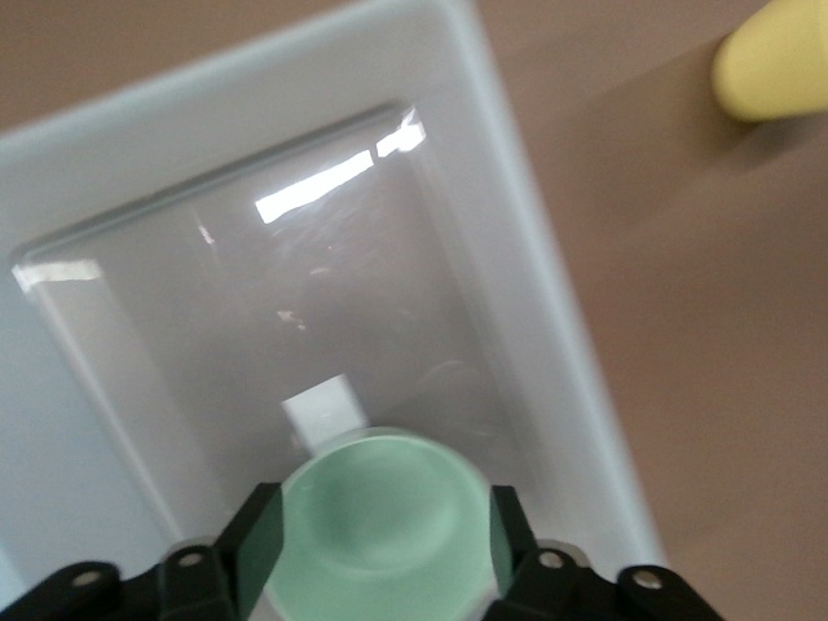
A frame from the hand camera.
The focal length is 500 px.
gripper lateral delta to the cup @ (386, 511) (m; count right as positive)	-0.01
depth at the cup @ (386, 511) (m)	0.30
